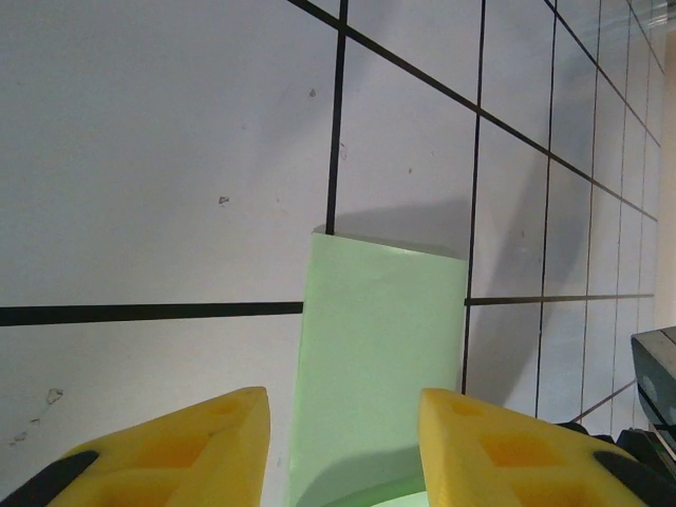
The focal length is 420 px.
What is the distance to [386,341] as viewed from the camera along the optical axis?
17.0 centimetres

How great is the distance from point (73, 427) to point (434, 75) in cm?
18.6

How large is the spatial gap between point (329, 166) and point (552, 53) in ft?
0.767

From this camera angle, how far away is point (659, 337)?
0.163m

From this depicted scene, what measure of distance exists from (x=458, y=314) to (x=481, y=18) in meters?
0.155

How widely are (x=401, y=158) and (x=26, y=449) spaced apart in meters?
0.151

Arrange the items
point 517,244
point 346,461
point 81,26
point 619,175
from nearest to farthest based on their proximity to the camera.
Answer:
1. point 81,26
2. point 346,461
3. point 517,244
4. point 619,175

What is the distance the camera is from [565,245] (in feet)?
1.026

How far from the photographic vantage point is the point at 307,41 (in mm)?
138

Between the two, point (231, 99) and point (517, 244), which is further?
point (517, 244)

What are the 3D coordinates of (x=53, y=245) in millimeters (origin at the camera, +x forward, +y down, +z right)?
(91, -2, -62)

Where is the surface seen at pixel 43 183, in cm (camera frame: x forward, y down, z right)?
(8.9, -1.6, -6.3)

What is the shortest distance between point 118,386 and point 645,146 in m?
0.604

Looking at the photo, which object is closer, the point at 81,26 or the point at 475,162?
the point at 81,26

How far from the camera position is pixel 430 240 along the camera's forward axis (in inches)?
7.47

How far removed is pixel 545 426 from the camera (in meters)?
0.072

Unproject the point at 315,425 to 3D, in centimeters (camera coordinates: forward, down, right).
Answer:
(14.5, 5.9, -0.7)

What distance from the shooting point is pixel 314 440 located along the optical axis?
0.145m

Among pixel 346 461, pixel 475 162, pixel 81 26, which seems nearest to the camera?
pixel 81 26

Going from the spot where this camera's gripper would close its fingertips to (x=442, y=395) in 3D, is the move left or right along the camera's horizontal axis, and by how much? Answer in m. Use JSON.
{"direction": "right", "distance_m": 0.020}

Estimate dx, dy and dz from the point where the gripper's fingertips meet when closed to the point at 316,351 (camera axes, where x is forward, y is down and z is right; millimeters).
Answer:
(51, -1, -8)

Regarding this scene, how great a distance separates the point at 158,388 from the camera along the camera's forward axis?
10.8 cm

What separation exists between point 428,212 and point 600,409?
33.5cm

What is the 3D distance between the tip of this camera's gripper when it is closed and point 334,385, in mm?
58

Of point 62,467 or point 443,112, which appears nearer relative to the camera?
point 62,467

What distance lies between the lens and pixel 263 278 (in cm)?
12.9

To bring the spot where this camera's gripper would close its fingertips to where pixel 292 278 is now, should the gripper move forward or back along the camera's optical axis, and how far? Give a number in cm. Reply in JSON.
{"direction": "forward", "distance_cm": 4.3}
